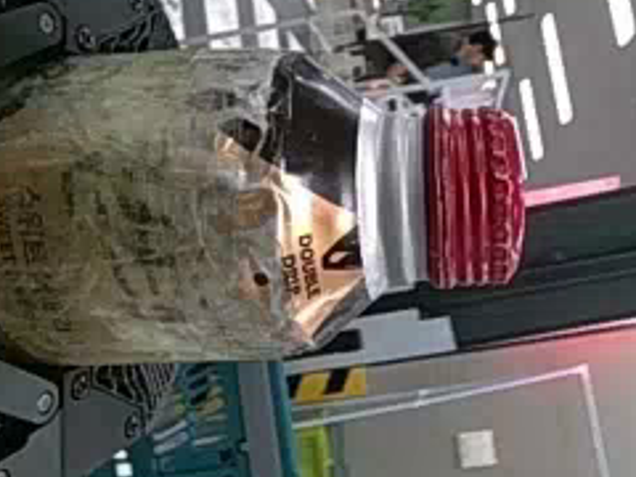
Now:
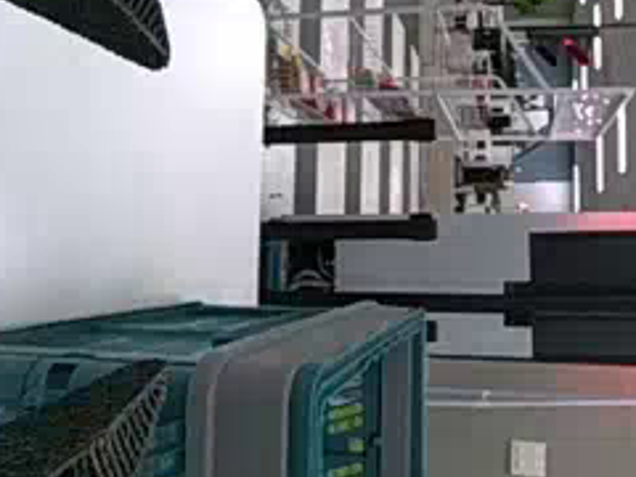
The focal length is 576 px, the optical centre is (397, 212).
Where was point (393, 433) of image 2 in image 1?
[259, 437]
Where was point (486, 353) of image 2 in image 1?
[413, 353]
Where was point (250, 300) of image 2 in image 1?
hidden
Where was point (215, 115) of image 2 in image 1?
hidden
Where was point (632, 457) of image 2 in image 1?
[572, 426]
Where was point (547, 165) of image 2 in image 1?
hidden
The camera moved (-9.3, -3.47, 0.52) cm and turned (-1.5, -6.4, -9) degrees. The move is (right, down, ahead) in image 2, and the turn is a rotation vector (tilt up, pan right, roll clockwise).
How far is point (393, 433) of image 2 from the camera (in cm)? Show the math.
Match in image 1: (259, 437)
Lens distortion: small
With the camera's turn undone = (259, 437) rotated by (1.5, 6.4, 9) degrees = (295, 396)
Parallax in x = 295 - 393 = -98 px
Pixels from centre = 295 - 397 = -102 px
Depth = (focal length * move right - pixels from centre * move ahead) / parallax = (576 * (-9.3) - (-102) * 0.52) / (-98) = (-5356.8 - (-53.04)) / (-98) = -5303.76 / (-98) = 54.1 cm
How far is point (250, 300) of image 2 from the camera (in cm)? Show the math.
Match in image 1: hidden, so can't triangulate
Depth: about 74.4 cm
